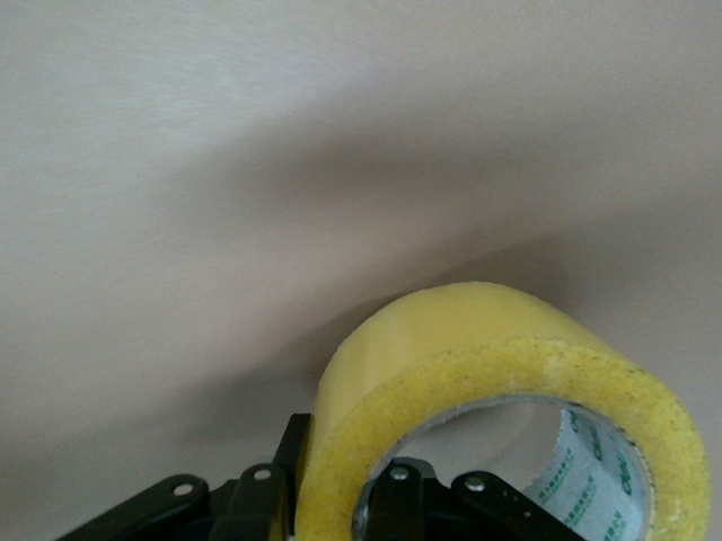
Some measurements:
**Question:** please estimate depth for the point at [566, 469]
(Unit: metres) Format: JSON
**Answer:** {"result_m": 0.158}

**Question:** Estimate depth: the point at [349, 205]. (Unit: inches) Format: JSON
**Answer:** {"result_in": 5.8}

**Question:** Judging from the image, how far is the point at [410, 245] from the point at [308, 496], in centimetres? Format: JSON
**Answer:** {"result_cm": 8.6}

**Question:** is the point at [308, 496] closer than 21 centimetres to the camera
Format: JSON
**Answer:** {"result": true}

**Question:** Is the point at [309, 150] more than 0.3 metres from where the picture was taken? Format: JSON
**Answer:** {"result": false}

